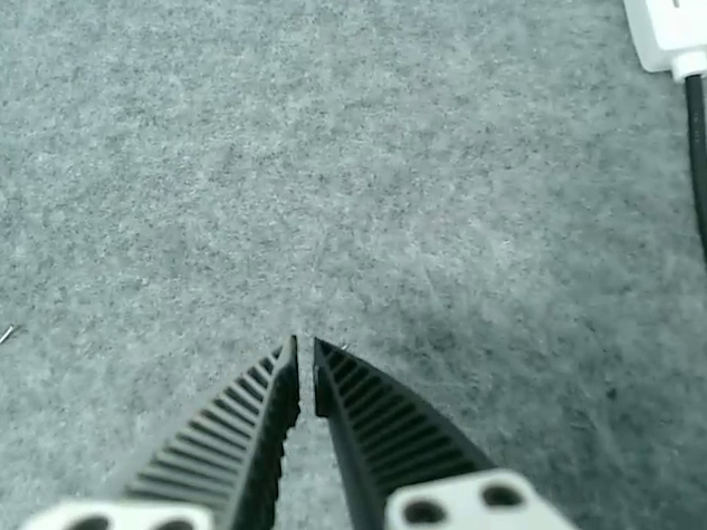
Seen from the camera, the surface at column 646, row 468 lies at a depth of 14.3 centimeters.
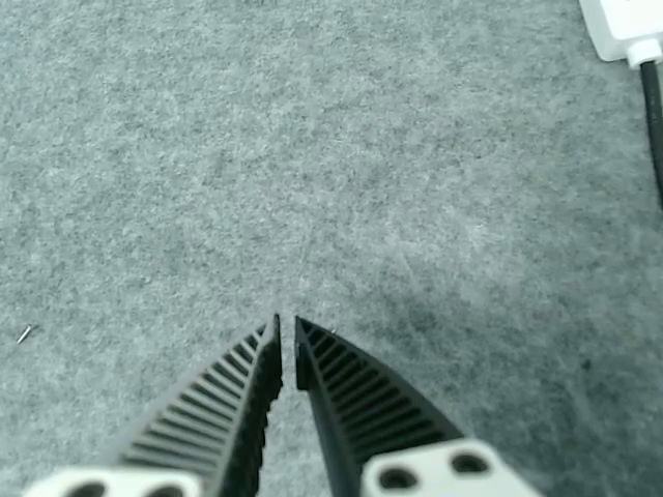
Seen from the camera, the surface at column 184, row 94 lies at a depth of 18.8 centimeters.
